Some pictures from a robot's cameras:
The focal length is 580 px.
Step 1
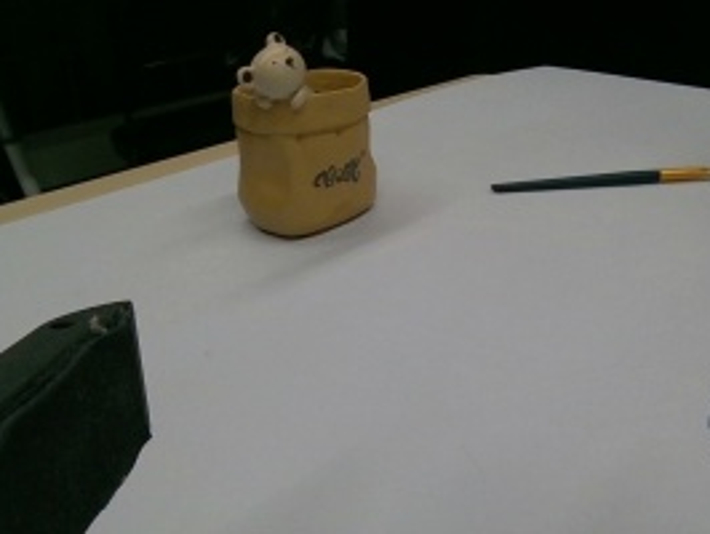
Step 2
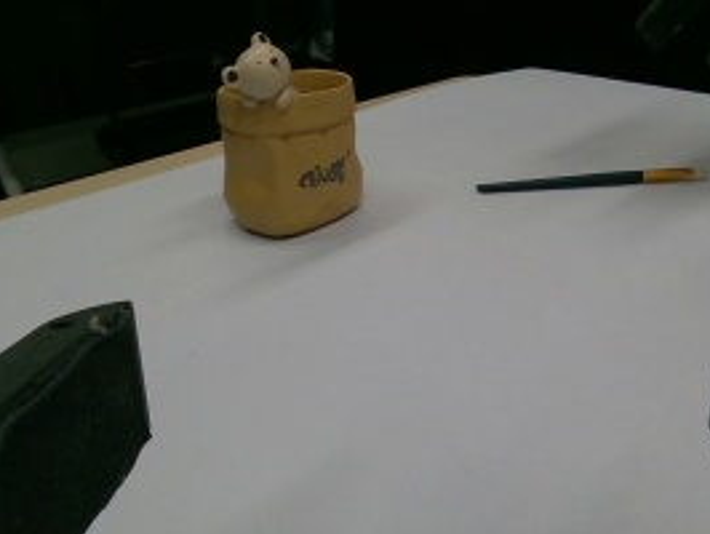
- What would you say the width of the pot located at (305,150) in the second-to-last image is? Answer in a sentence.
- The pot located at (305,150) in the second-to-last image is roughly 7.6 centimetres across.
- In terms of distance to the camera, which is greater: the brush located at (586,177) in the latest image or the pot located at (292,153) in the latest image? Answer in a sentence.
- When the brush located at (586,177) in the latest image and the pot located at (292,153) in the latest image are compared by camera distance, the farther is the brush.
